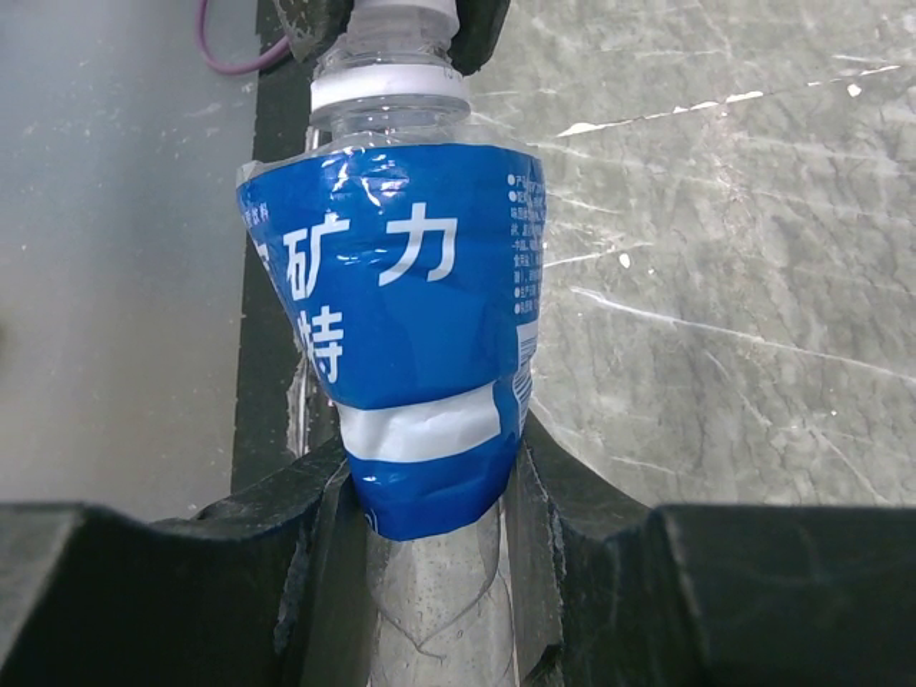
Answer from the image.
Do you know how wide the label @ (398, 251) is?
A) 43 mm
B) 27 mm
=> A)
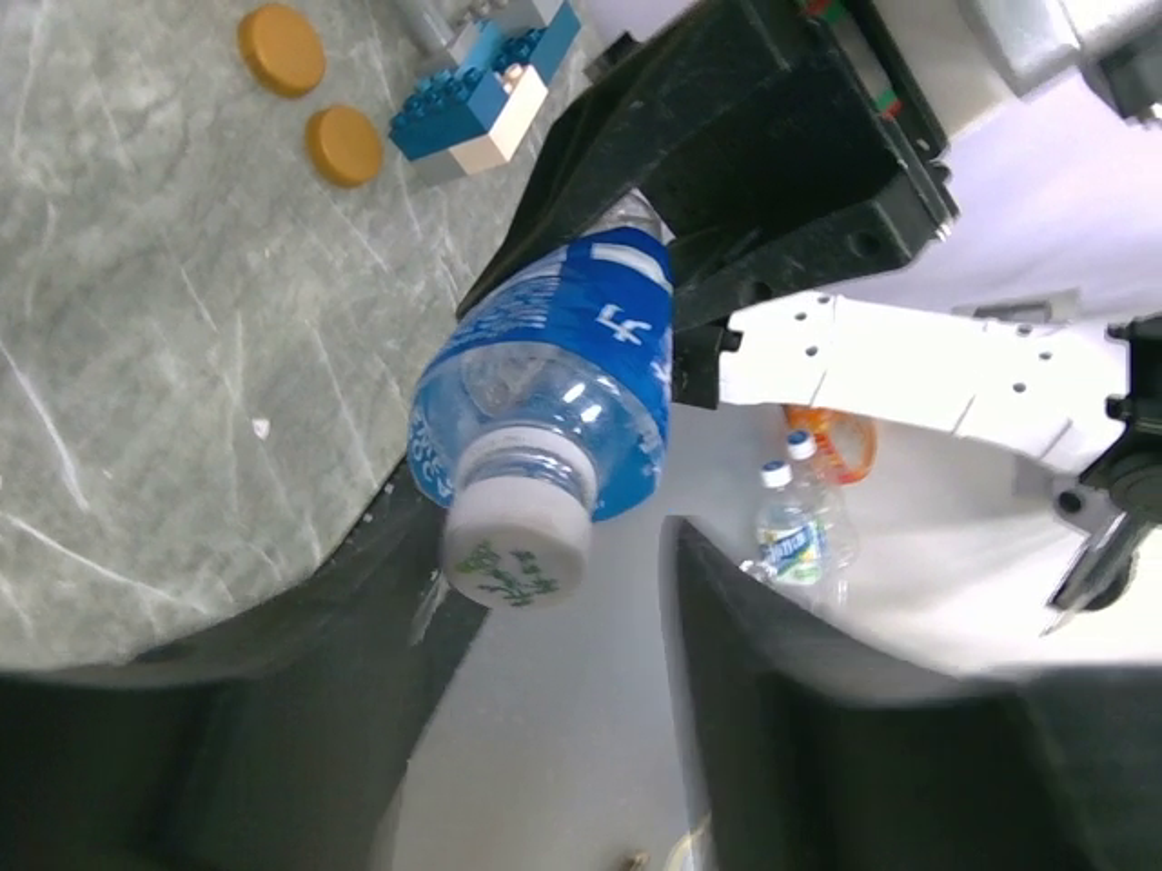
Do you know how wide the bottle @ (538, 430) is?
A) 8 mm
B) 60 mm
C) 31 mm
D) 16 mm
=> B)
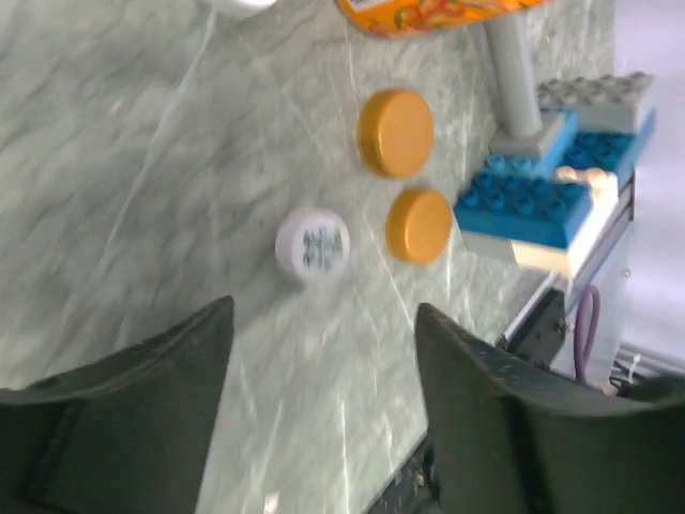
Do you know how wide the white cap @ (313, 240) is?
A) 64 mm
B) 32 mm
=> B)
